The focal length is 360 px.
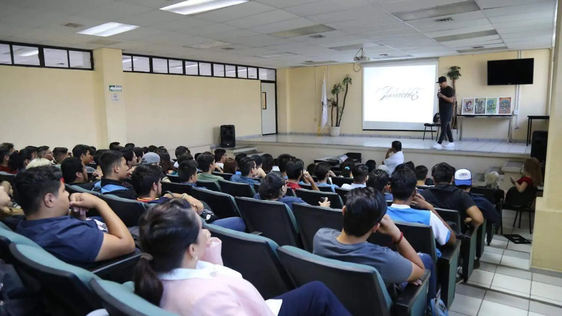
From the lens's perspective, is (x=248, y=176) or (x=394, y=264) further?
(x=248, y=176)

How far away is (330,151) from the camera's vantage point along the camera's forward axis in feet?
32.7

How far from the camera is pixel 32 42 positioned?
718cm

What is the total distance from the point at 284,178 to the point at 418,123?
910 centimetres

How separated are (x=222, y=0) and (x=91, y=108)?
5035 millimetres

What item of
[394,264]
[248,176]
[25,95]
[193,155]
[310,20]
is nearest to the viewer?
[394,264]

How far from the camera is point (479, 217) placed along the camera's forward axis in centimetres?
288

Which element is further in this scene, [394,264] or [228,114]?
[228,114]

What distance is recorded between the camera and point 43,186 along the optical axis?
1796 millimetres

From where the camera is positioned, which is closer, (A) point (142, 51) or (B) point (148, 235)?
(B) point (148, 235)

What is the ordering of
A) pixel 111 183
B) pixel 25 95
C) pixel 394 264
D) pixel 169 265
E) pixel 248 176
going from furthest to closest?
pixel 25 95 > pixel 248 176 > pixel 111 183 > pixel 394 264 > pixel 169 265

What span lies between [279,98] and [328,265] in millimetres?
12495

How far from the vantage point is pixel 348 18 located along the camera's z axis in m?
5.87

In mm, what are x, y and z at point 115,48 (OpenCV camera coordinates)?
(-3696, -2445, 8133)

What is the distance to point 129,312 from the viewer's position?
1027 millimetres

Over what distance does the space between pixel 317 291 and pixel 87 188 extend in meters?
2.71

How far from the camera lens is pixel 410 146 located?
905 cm

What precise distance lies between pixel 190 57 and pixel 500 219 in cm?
826

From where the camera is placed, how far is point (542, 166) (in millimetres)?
6816

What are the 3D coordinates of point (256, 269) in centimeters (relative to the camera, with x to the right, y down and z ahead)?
(-13, 57, 185)

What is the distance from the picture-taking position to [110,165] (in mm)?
3062

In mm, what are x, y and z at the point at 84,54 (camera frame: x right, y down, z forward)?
(-4420, -2322, 8188)

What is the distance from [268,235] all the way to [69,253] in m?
1.48
